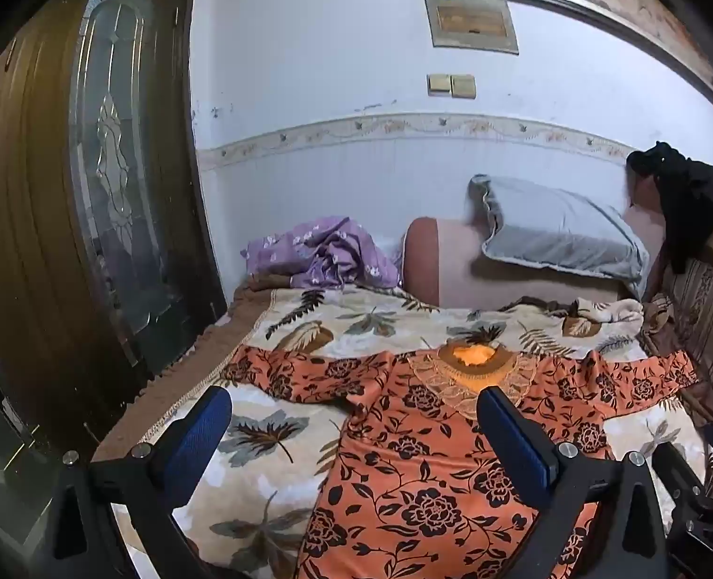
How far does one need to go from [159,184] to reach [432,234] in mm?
1000

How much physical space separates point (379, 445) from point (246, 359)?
358 millimetres

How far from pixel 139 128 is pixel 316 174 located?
2.381 feet

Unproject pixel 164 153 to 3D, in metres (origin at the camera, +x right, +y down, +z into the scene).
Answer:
(-0.735, -0.542, 0.850)

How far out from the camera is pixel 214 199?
1137 millimetres

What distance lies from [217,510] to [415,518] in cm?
27.4

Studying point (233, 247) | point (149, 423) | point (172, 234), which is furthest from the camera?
point (233, 247)

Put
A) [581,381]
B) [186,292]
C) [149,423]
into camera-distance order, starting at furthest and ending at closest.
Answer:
1. [186,292]
2. [581,381]
3. [149,423]

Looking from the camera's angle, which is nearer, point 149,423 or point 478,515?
point 478,515

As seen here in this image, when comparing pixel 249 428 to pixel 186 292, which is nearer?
pixel 249 428

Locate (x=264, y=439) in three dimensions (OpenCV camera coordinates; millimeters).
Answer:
(-149, 240, 405)

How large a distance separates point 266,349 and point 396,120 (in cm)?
86.4

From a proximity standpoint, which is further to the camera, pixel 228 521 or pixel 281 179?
pixel 281 179

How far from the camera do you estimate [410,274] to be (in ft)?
2.775

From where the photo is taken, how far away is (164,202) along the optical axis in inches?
35.40

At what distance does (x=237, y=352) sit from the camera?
2.078 feet

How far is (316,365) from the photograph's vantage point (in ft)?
1.917

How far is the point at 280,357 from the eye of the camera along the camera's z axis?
0.609 meters

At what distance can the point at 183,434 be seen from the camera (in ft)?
0.227

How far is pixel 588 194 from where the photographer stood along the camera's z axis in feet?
2.677

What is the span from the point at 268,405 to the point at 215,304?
0.893m

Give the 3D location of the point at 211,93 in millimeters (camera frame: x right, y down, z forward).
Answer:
(-641, -896, 965)

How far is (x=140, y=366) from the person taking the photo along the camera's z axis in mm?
799
